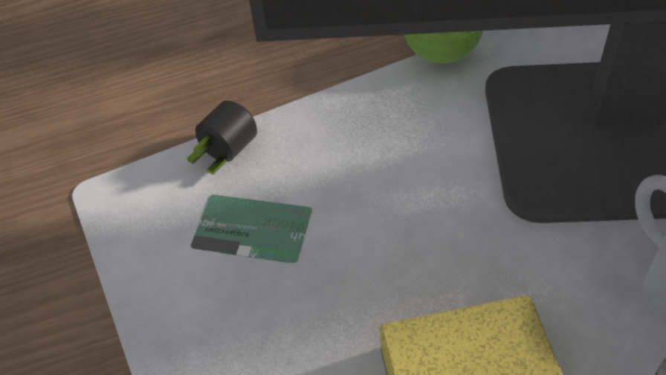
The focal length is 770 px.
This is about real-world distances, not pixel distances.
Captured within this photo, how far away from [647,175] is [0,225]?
1.697 feet

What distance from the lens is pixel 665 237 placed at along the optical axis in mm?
510

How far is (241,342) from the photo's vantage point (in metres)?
0.54

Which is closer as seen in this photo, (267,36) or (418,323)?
(418,323)

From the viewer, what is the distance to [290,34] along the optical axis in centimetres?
54.9

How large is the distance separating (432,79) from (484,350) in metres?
0.29

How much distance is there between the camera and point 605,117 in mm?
629

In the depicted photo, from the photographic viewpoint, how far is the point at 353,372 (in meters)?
0.52

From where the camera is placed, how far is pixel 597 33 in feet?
2.37

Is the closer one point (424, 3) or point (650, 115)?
point (424, 3)

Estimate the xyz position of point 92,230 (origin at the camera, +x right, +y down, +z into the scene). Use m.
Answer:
(-0.192, 0.034, 0.614)

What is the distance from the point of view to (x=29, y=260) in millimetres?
602

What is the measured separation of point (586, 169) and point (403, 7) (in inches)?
7.98

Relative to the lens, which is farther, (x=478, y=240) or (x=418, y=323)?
(x=478, y=240)

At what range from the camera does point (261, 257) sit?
586 mm

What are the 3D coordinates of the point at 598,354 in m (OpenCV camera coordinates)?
(0.180, 0.113, 0.521)

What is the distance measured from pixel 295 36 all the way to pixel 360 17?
4.9cm
